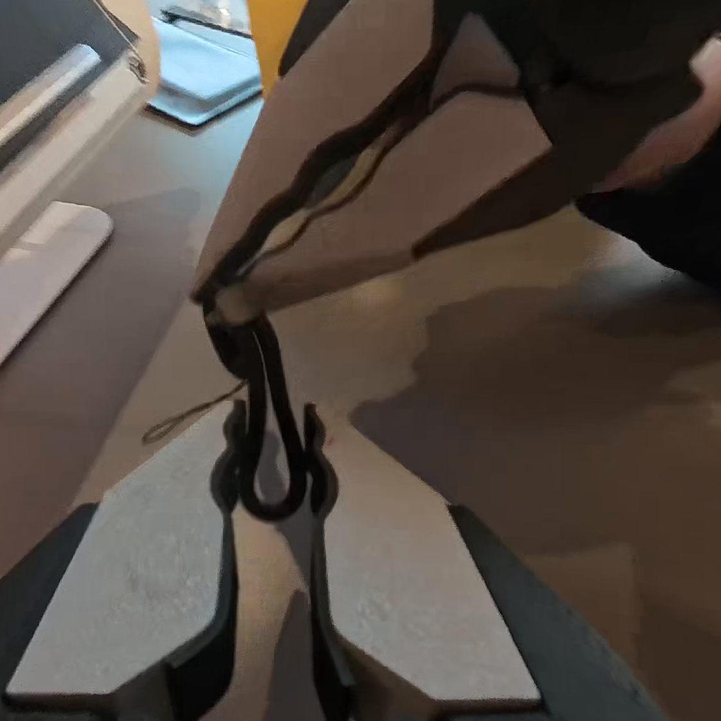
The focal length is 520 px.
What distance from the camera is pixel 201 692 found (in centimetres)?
6.3

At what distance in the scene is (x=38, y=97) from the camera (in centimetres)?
22.8

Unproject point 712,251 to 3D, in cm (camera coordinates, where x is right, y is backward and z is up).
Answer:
(15.6, -28.2, 4.5)

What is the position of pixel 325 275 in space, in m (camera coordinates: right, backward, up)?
(-0.012, -0.153, 0.023)

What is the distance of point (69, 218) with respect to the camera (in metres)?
0.340

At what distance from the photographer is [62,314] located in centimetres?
28.2

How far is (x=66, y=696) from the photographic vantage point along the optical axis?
0.052 meters

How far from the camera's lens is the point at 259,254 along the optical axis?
15.7 centimetres

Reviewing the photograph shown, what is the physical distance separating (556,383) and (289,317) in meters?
0.138

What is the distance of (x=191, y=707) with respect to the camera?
62 mm

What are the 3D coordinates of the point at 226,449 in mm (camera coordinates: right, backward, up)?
(-29, -105, -19)

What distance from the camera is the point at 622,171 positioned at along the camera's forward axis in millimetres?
231

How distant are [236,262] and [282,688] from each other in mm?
142

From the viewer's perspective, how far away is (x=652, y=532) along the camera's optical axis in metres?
0.213
